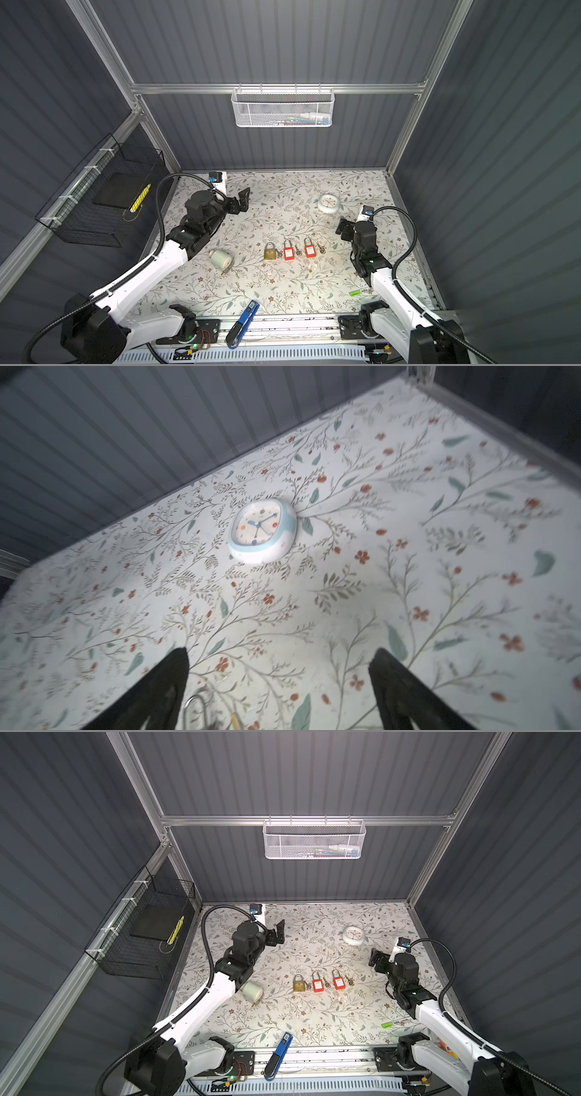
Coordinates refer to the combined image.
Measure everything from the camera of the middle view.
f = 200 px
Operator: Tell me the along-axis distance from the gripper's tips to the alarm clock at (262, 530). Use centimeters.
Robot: 20.9 centimeters.
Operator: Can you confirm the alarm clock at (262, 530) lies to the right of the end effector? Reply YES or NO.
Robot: NO
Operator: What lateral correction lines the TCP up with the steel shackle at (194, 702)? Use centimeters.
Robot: 9.8 centimeters left or so.
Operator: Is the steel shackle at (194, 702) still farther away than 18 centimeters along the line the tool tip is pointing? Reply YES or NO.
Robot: NO
